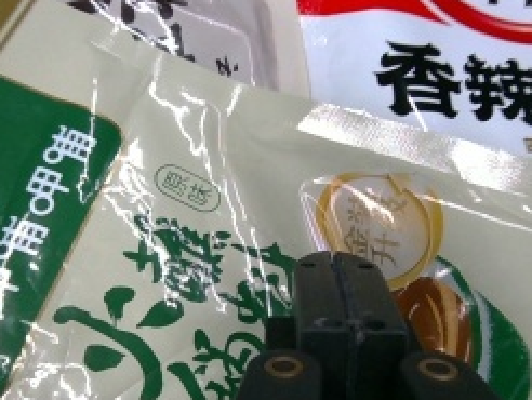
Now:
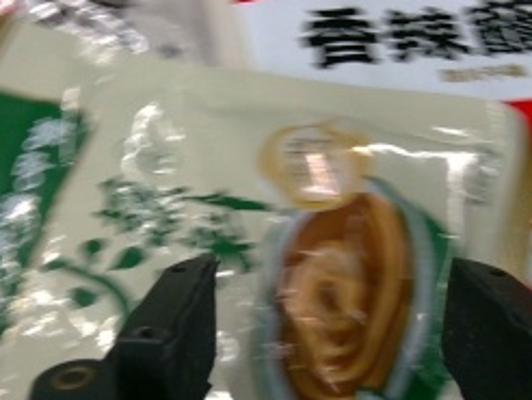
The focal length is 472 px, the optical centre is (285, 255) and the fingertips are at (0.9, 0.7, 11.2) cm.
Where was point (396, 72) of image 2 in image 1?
[477, 131]
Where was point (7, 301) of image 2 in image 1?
[6, 356]
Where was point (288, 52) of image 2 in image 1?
[358, 87]
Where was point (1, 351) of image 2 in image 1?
out of view
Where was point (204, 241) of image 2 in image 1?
[250, 302]
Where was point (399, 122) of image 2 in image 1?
[481, 191]
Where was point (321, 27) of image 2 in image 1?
[395, 63]
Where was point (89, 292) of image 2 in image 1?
[111, 353]
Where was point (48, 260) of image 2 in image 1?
[62, 307]
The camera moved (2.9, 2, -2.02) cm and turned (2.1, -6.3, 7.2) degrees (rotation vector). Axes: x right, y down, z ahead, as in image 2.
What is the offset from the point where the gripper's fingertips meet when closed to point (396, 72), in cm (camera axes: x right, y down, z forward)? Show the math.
Match in image 1: (477, 131)
Lens distortion: small
Corrected for the turn = (477, 131) rotated by (-2.1, 6.3, -7.2) degrees = (521, 116)
Disparity in x = 521 - 396 = 125 px
Pixels from centre = 521 - 285 = 236 px
Depth = (focal length * move right - pixels from centre * move ahead) / disparity = (472 * 2.9 - 236 * (-2.02)) / 125 = (1368.8 - (-476.72)) / 125 = 1845.52 / 125 = 14.8 cm
Right of the camera = (x - centre x) * depth / focal length = (396 - 285) * 14.8 / 472 = 3.5 cm
Down from the camera = (y - centre y) * depth / focal length = (72 - 255) * 14.8 / 472 = -5.7 cm
From the fingertips = (right, down, depth) - fingertips = (3.5, -5.7, 14.8) - (0.9, 0.7, 11.2) = (2.6, -6.4, 3.6) cm
Is that point where the fingertips would close? no
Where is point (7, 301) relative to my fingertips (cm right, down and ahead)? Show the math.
Match in image 1: (6, 356)
Lens distortion: small
Corrected for the turn = (6, 356) rotated by (-2.1, 6.3, -7.2) degrees = (85, 398)
Disparity in y = 398 - 301 = 97 px
Pixels from centre = 398 - 255 = 143 px
Depth = (focal length * move down - pixels from centre * move ahead) / disparity = (472 * 2 - 143 * (-2.02)) / 97 = (944 - (-288.86)) / 97 = 1232.86 / 97 = 12.7 cm
Right of the camera = (x - centre x) * depth / focal length = (7 - 285) * 12.7 / 472 = -7.5 cm
Down from the camera = (y - centre y) * depth / focal length = (301 - 255) * 12.7 / 472 = 1.2 cm
From the fingertips = (right, down, depth) - fingertips = (-7.5, 1.2, 12.7) - (0.9, 0.7, 11.2) = (-8.4, 0.5, 1.5) cm
Is that point where the fingertips would close? no
